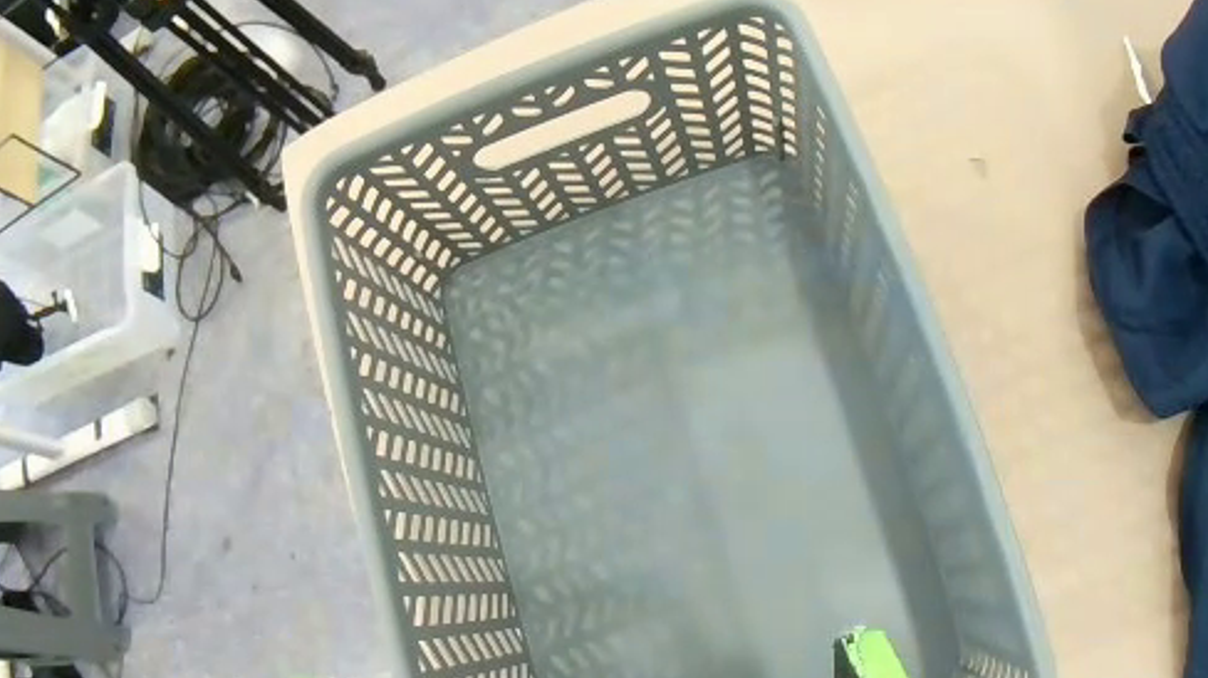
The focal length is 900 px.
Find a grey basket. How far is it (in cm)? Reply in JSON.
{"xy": [662, 444], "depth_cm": 43.2}
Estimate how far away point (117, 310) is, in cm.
167.7
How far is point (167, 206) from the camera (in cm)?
169.9
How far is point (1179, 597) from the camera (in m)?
0.360
